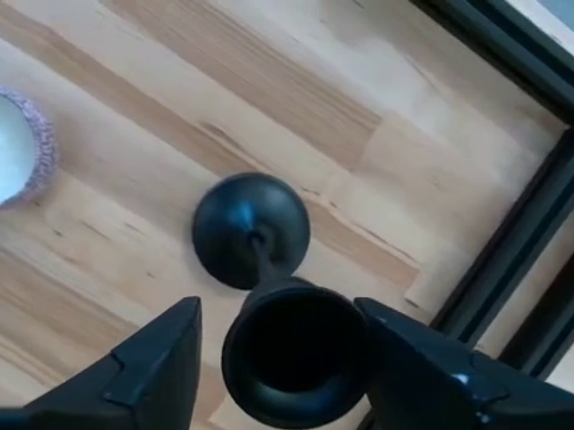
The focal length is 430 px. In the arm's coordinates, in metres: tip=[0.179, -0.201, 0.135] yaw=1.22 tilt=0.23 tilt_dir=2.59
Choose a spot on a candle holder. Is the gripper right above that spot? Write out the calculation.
Candle holder: pixel (295, 366)
Where the gripper would land: (285, 311)
Offset right in the image: about 0.002 m
Offset up in the image: about -0.010 m
Image right, in the arm's axes = (cos(yaw), sin(yaw)) = (cos(1.22), sin(1.22)) = (0.344, 0.939)
Image up, in the arm's axes = (-sin(yaw), cos(yaw)) = (-0.939, 0.344)
Move = offset right * image right + offset up * image up = 0.002 * (0.344, 0.939) + (-0.010) * (-0.939, 0.344) = (0.010, -0.002) m
New position = tip + move = (0.179, -0.201) + (0.010, -0.002) = (0.189, -0.203) m
Distance to move = sqrt(0.010^2 + (-0.002)^2) = 0.010 m
Lined up (within 0.02 m)? 0.010 < 0.02, so yes
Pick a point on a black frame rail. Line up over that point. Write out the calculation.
Black frame rail: pixel (484, 21)
Where the gripper would land: (285, 311)
Offset right in the image: about 0.129 m
Offset up in the image: about 0.120 m
Image right, in the arm's axes = (cos(yaw), sin(yaw)) = (cos(1.22), sin(1.22)) = (0.344, 0.939)
Image up, in the arm's axes = (-sin(yaw), cos(yaw)) = (-0.939, 0.344)
Move = offset right * image right + offset up * image up = 0.129 * (0.344, 0.939) + 0.120 * (-0.939, 0.344) = (-0.068, 0.162) m
New position = tip + move = (0.179, -0.201) + (-0.068, 0.162) = (0.111, -0.039) m
Distance to move = sqrt((-0.068)^2 + 0.162^2) = 0.176 m
Lined up before moving (within 0.02 m)? 0.176 >= 0.02, so no
